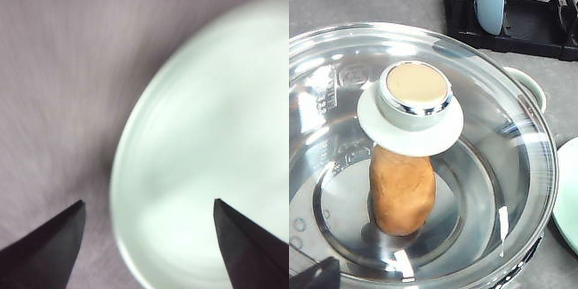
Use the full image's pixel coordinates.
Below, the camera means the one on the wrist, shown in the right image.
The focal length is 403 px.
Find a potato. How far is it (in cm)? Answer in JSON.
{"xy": [403, 191], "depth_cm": 31.9}
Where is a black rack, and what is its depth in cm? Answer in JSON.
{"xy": [570, 29], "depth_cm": 61.2}
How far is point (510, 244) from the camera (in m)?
0.288
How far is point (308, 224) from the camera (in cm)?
34.9
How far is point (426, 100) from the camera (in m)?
0.255
